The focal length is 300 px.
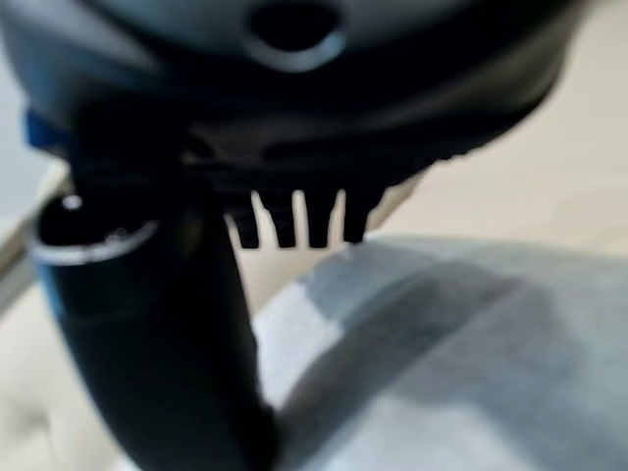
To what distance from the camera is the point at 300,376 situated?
11.0cm

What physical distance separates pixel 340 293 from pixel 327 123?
8.5 cm

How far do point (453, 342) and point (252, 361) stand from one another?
8.3 cm

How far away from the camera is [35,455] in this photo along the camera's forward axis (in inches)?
14.22

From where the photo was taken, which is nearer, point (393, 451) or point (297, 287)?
point (393, 451)

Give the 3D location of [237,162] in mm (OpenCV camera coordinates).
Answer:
(-15, -17, 60)

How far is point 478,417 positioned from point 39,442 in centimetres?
51.5

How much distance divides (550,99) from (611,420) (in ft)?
1.033

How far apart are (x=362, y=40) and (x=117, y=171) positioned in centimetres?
4.9

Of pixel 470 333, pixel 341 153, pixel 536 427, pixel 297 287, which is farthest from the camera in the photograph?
pixel 297 287

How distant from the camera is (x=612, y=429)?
8.2 cm

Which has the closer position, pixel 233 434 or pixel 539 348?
pixel 233 434

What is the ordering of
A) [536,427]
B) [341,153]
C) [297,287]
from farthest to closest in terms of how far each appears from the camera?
[297,287] > [536,427] > [341,153]

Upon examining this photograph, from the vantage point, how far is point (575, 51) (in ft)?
1.007

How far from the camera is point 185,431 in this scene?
72 mm

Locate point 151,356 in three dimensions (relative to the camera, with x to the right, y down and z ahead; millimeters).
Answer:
(-34, 23, 62)

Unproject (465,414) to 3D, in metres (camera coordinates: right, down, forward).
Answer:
(0.050, 0.056, 0.098)

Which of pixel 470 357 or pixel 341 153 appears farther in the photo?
pixel 470 357

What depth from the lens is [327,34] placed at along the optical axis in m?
0.043

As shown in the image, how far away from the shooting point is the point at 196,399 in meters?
0.070

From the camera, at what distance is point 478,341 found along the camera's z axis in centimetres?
11.6

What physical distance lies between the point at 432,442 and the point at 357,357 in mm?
44

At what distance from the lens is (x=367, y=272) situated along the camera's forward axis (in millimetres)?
128
